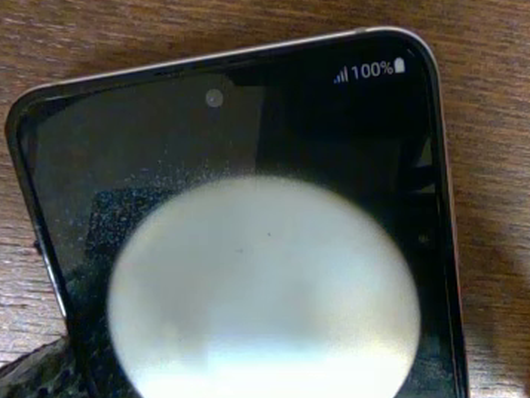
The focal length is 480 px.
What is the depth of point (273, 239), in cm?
8.8
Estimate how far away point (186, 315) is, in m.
0.09
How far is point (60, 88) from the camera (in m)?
0.08
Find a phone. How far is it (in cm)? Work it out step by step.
Location: (312, 109)
Endpoints: (53, 286), (454, 241)
Apparent size = √((454 - 53)² + (286 - 241)²) = 404 px
Physical size ≈ 7.7 cm
Distance from the camera = focal length · physical size / apparent size = 480 · 7.7 / 404 = 9.1 cm
